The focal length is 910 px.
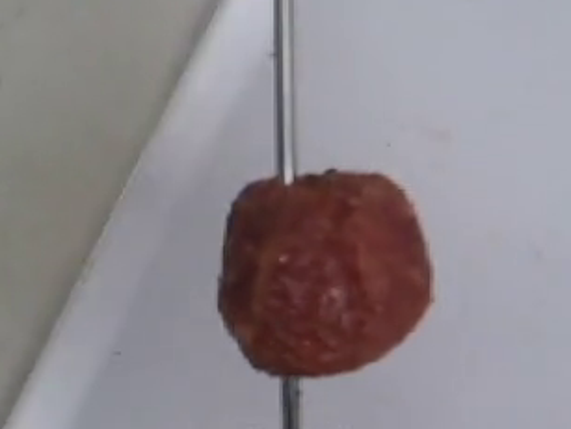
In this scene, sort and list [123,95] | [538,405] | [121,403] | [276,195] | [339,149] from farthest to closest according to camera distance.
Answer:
1. [123,95]
2. [121,403]
3. [339,149]
4. [538,405]
5. [276,195]

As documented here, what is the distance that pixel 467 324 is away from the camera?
0.218m

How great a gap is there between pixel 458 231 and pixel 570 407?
5.1 cm

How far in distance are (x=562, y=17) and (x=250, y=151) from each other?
0.320ft

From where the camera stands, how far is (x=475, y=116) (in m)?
0.233

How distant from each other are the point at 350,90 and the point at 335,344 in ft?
0.556

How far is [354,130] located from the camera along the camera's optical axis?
0.255 meters

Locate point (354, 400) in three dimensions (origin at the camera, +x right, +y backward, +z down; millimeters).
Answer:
(17, -230, 47)

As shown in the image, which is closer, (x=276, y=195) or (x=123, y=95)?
(x=276, y=195)

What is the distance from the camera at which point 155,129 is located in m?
0.311

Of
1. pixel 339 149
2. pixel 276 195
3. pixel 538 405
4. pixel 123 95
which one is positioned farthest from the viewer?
pixel 123 95

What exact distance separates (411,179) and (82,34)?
167 mm

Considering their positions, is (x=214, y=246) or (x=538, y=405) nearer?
(x=538, y=405)

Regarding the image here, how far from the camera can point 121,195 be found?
0.311 metres

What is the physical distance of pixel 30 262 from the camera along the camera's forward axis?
0.331 metres

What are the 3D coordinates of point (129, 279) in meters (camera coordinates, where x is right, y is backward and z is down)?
(-0.050, -0.292, 0.021)

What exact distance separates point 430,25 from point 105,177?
5.06 inches

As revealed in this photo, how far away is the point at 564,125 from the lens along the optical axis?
0.218m

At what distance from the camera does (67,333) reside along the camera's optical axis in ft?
0.967

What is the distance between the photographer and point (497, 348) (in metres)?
0.212

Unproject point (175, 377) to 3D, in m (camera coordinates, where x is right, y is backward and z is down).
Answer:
(-0.033, -0.270, 0.049)

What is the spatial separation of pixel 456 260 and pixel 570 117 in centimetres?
4.3

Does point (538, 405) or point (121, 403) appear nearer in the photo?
point (538, 405)
